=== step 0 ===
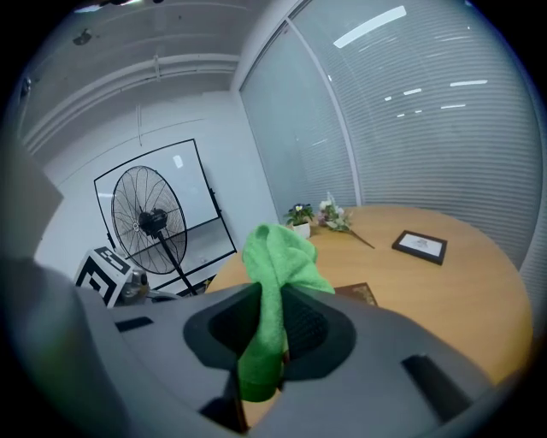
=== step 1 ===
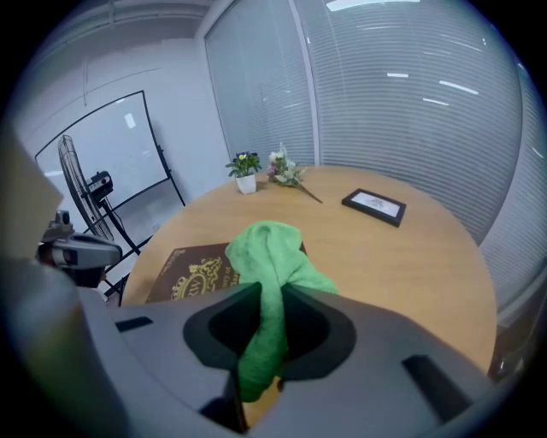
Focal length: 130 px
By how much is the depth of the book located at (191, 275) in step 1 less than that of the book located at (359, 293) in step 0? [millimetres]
35
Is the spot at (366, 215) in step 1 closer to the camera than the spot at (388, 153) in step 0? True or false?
True
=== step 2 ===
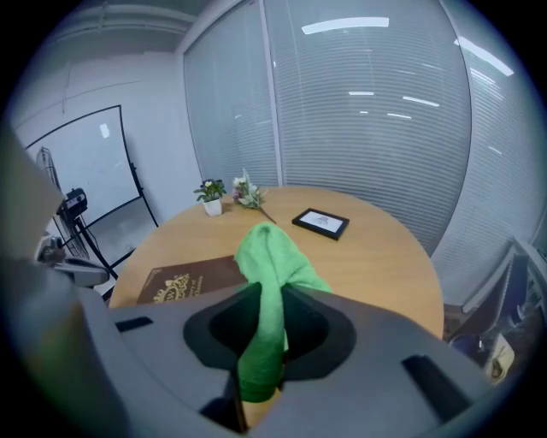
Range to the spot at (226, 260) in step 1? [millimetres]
165
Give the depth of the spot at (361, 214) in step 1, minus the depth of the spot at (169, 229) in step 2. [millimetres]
-163
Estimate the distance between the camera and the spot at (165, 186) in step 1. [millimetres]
1054
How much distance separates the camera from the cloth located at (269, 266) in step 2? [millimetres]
110
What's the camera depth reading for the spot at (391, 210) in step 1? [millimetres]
253
